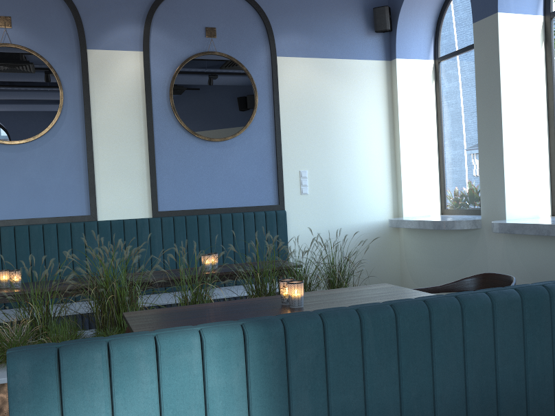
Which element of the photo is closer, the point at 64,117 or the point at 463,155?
the point at 64,117

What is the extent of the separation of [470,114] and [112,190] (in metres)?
3.55

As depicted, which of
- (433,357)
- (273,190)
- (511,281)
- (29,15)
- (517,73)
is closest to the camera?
(433,357)

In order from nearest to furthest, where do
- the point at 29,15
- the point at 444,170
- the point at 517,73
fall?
the point at 517,73, the point at 29,15, the point at 444,170

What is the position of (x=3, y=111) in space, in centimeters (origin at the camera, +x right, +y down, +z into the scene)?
(-232, -82, 527)

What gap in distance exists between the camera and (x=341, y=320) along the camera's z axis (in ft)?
5.35

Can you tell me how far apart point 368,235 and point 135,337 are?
16.7 ft

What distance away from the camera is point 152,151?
5.66m

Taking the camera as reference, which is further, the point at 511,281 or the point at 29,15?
the point at 29,15

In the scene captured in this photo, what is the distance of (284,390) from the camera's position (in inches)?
61.9

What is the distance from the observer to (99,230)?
5453 millimetres

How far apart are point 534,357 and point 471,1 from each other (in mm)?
4117

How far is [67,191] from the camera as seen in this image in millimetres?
5439

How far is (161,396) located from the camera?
147 cm

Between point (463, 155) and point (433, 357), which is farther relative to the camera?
point (463, 155)

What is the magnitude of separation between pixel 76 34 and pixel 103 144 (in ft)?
3.24

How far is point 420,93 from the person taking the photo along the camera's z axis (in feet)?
21.3

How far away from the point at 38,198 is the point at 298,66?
9.06 ft

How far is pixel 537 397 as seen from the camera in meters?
1.84

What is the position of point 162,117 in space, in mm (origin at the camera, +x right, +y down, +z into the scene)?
(-1067, -845, 5711)

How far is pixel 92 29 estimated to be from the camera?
18.1 feet

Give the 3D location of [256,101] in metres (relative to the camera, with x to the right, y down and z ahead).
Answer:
(-0.20, -1.04, 5.98)

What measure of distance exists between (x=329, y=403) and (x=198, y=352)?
0.39 m
